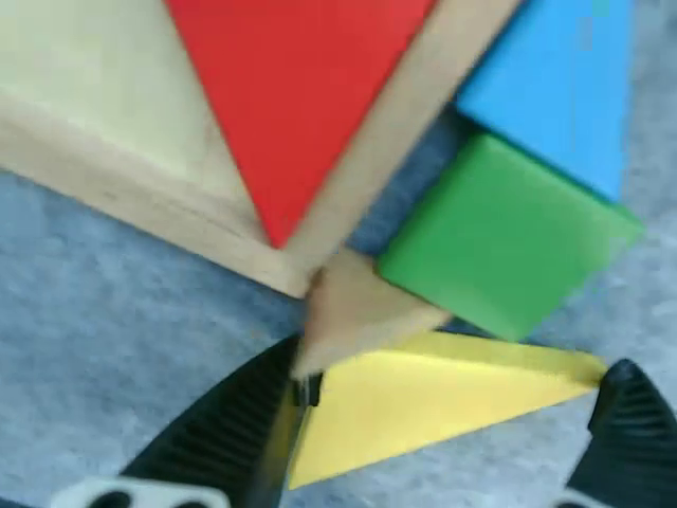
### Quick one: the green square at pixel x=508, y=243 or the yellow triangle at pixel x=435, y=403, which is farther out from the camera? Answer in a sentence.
Comparing the green square at pixel x=508, y=243 and the yellow triangle at pixel x=435, y=403, the more distant object is the yellow triangle.

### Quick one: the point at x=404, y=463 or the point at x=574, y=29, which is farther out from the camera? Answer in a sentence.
Comparing the point at x=404, y=463 and the point at x=574, y=29, the more distant object is the point at x=404, y=463.

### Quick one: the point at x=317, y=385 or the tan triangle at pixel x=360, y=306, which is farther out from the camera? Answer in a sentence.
Comparing the point at x=317, y=385 and the tan triangle at pixel x=360, y=306, the more distant object is the point at x=317, y=385.

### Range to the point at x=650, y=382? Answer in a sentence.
From the lens, the point at x=650, y=382 is about 0.098 meters away.

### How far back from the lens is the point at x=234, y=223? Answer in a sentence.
The point at x=234, y=223 lies at roughly 0.091 meters from the camera.

